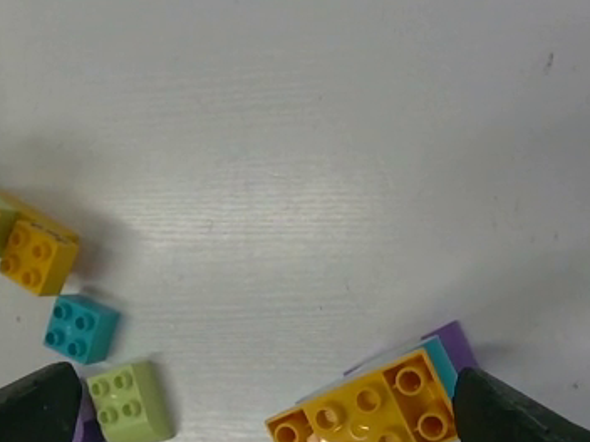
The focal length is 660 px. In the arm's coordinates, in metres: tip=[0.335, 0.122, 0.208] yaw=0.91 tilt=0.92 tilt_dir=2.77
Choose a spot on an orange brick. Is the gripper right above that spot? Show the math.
Orange brick: pixel (361, 424)
Where the gripper would land: (413, 334)
Offset right in the picture ~ 0.003 m
Offset up in the picture ~ -0.025 m
Picture right, in the arm's axes = (cos(yaw), sin(yaw)) = (cos(0.91), sin(0.91)) = (0.614, 0.790)
Picture up, in the arm's axes = (-sin(yaw), cos(yaw)) = (-0.790, 0.614)
Move = offset right * picture right + offset up * picture up = 0.003 * (0.614, 0.790) + (-0.025) * (-0.790, 0.614) = (0.022, -0.013) m
Target = tip + move = (0.335, 0.122) + (0.022, -0.013) = (0.357, 0.109) m
Distance to move = sqrt(0.022**2 + (-0.013)**2) = 0.026 m
Lined up (within 0.02 m)? 0.026 >= 0.02, so no
